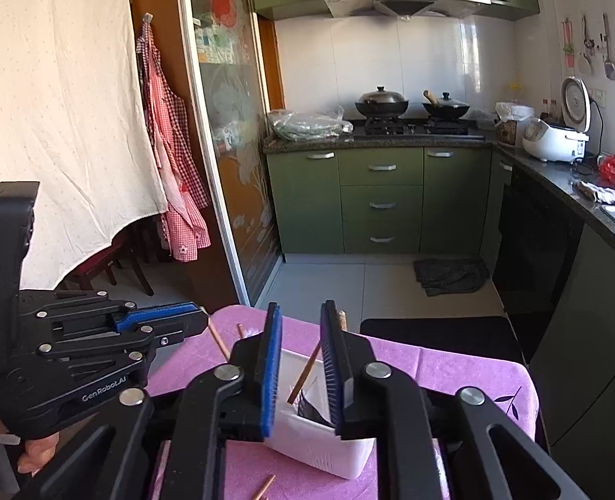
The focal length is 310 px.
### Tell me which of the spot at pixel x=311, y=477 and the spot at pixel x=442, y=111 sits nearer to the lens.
The spot at pixel x=311, y=477.

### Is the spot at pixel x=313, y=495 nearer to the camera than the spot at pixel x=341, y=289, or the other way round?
The spot at pixel x=313, y=495.

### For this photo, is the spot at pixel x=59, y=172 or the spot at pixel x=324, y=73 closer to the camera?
The spot at pixel x=59, y=172.

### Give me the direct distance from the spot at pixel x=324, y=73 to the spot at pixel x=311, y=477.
About 83.8 inches.

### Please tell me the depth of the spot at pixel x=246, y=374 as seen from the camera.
About 3.2 inches.

